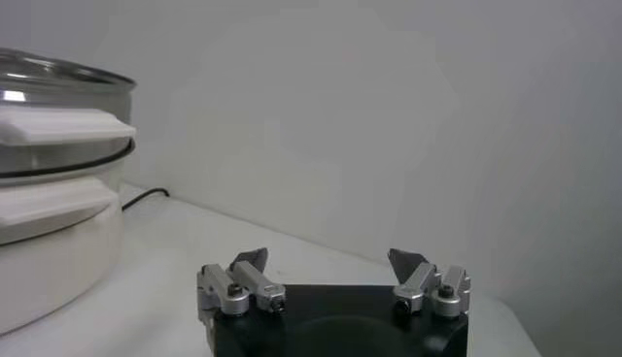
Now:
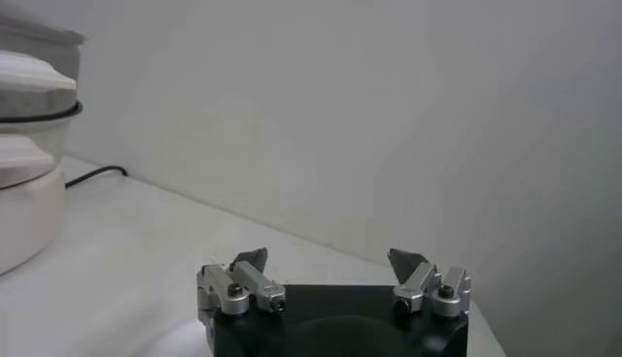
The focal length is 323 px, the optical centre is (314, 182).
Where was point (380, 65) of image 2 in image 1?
[402, 80]
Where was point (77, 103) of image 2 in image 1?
[130, 140]
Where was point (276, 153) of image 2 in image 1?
[305, 169]
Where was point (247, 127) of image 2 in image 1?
[277, 146]
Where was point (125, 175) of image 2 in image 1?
[167, 195]
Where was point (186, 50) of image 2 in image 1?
[217, 78]
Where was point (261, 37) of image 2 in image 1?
[286, 61]
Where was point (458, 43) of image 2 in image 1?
[478, 54]
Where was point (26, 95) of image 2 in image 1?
[95, 143]
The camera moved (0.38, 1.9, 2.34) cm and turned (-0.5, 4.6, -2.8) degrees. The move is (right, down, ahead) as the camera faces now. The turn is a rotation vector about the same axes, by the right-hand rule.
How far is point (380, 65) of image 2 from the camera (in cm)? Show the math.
Match in image 1: (402, 80)
Lens distortion: small
With the camera's turn undone = (402, 80) rotated by (0.5, -4.6, 2.8) degrees = (380, 83)
Parallax in y = 83 - 65 = 18 px
Pixels from centre = 83 - 182 = -99 px
Depth = (focal length · move down - pixels from centre · move ahead) / parallax = (323 · 1.9 - (-99) · 2.34) / 18 = (613.7 - (-231.66)) / 18 = 845.36 / 18 = 47.0 cm
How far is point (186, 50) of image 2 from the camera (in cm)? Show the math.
Match in image 1: (217, 78)
Lens distortion: small
With the camera's turn undone = (217, 78) rotated by (0.5, -4.6, 2.8) degrees = (193, 67)
Parallax in y = 67 - 50 = 17 px
Pixels from centre = 67 - 182 = -115 px
Depth = (focal length · move down - pixels from centre · move ahead) / parallax = (323 · 1.9 - (-115) · 2.34) / 17 = (613.7 - (-269.1)) / 17 = 882.8 / 17 = 51.9 cm
